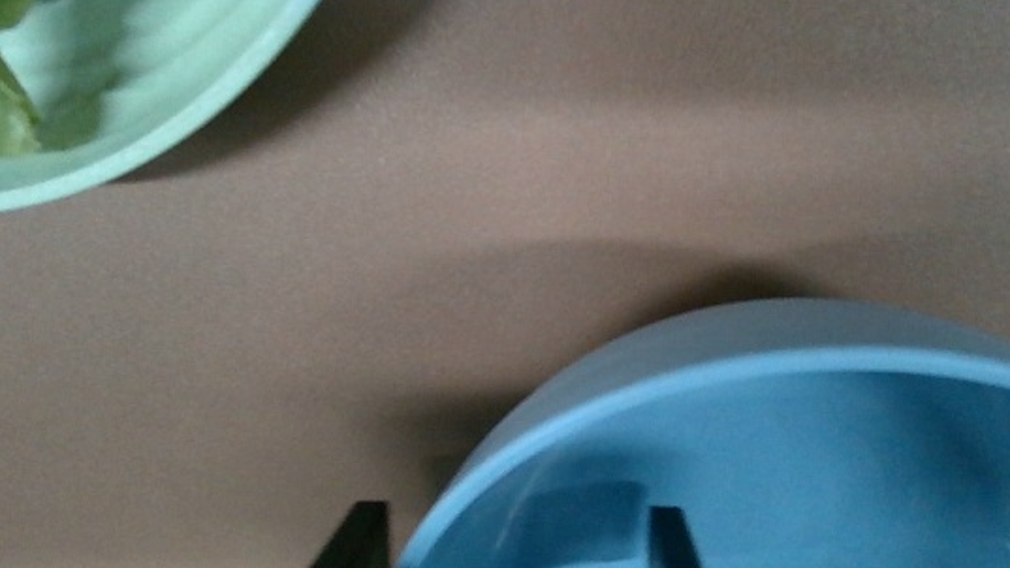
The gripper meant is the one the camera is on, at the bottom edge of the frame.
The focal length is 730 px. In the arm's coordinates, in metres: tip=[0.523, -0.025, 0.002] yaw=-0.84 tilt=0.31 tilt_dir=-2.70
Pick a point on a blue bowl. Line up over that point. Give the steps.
Blue bowl: at (864, 459)
Going straight down, the gripper lands at: (516, 565)
Offset right in the image ≈ 0.073 m
Offset up in the image ≈ 0.030 m
Image right, in the arm's axes = (cos(yaw), sin(yaw)) = (cos(-0.84), sin(-0.84)) = (0.667, -0.745)
Image up, in the arm's axes = (-sin(yaw), cos(yaw)) = (0.745, 0.667)
Move = offset right * image right + offset up * image up = 0.073 * (0.667, -0.745) + 0.030 * (0.745, 0.667) = (0.071, -0.034) m
Goal = tip + move = (0.523, -0.025) + (0.071, -0.034) = (0.594, -0.059) m
Length of the move = sqrt(0.071^2 + (-0.034)^2) = 0.079 m
Lined up already (within 0.02 m)? 0.079 >= 0.02, so no
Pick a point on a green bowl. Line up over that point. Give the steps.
Green bowl: at (183, 0)
Going straight down, the gripper lands at: (516, 565)
Offset right in the image ≈ -0.052 m
Offset up in the image ≈ 0.120 m
Image right, in the arm's axes = (cos(yaw), sin(yaw)) = (cos(-0.84), sin(-0.84)) = (0.667, -0.745)
Image up, in the arm's axes = (-sin(yaw), cos(yaw)) = (0.745, 0.667)
Move = offset right * image right + offset up * image up = -0.052 * (0.667, -0.745) + 0.120 * (0.745, 0.667) = (0.055, 0.119) m
Goal = tip + move = (0.523, -0.025) + (0.055, 0.119) = (0.578, 0.094) m
Length of the move = sqrt(0.055^2 + 0.119^2) = 0.131 m
Lined up already (within 0.02 m)? 0.131 >= 0.02, so no
